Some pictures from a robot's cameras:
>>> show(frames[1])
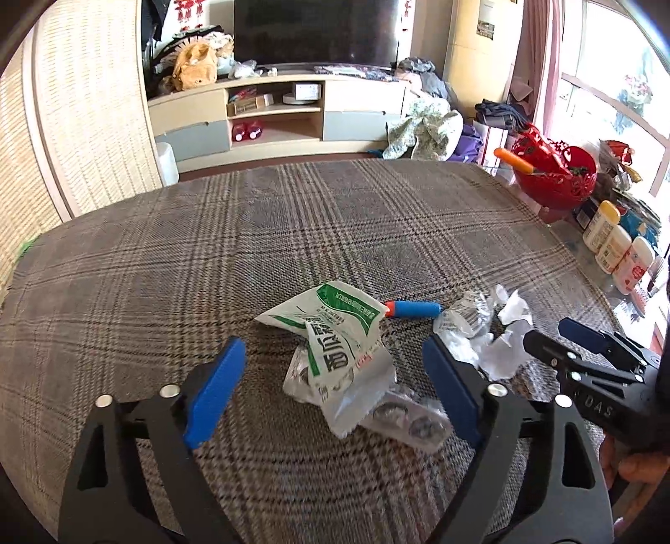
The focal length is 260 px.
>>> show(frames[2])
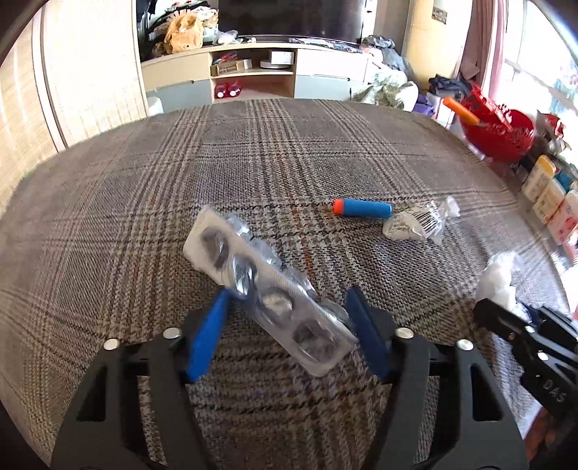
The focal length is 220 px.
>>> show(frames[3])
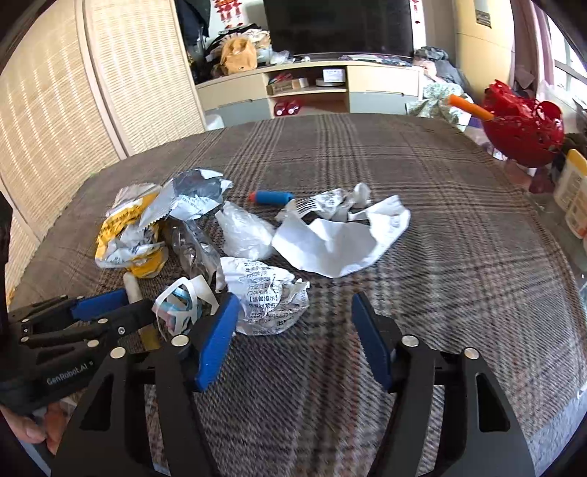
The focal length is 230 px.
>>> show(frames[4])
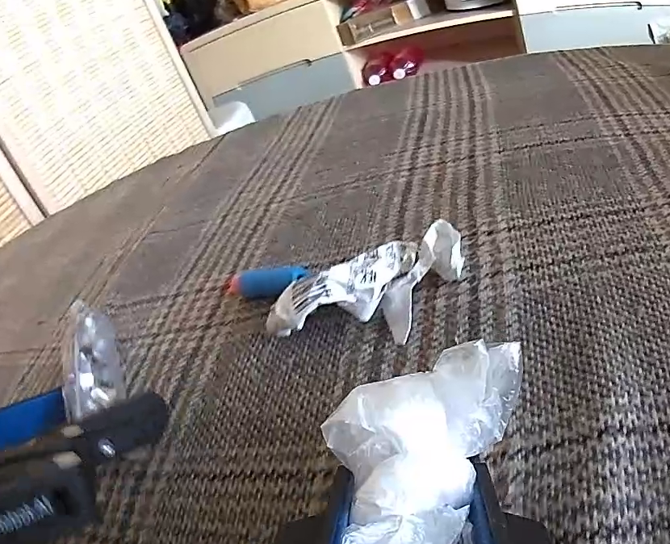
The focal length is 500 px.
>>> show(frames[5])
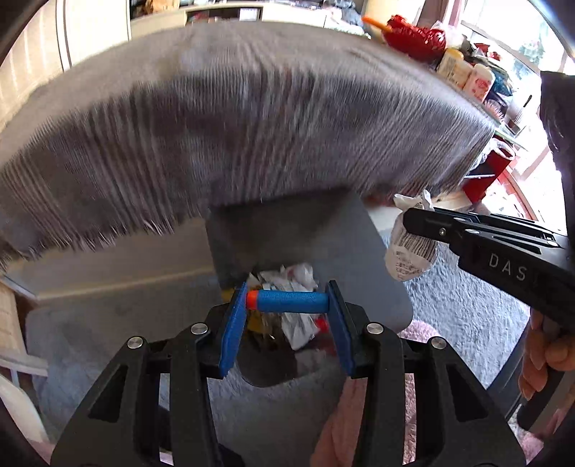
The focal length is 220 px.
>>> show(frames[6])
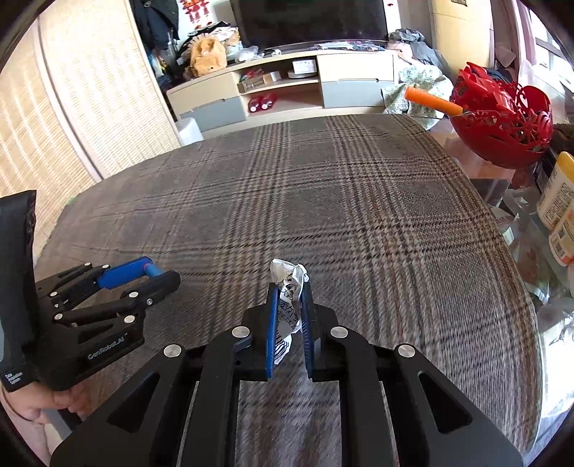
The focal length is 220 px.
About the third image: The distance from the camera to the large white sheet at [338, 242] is 0.149 m.
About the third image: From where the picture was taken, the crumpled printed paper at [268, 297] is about 0.119 m away.
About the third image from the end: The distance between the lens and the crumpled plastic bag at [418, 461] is 0.100 m.
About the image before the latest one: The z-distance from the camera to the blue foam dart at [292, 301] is 0.110 m.
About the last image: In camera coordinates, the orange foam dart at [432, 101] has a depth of 0.215 m.
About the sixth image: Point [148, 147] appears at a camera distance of 0.782 m.
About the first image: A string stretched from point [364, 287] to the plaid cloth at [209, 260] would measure 0.150 m.
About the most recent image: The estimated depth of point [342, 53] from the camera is 0.890 m.
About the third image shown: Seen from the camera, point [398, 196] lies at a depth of 0.200 m.
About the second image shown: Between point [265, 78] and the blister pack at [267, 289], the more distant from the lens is point [265, 78].
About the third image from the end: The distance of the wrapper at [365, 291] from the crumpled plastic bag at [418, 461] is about 0.074 m.
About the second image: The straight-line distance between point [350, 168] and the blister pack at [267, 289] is 0.159 m.
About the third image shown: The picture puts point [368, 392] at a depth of 0.097 m.
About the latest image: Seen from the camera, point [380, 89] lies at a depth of 1.031 m.
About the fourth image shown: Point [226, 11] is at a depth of 1.430 m.
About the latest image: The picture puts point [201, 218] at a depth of 0.237 m.
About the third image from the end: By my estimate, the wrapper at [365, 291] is 0.165 m from the camera.
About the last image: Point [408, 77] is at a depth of 0.959 m.
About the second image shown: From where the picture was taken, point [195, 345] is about 0.067 m away.
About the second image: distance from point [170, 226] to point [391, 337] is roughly 0.157 m
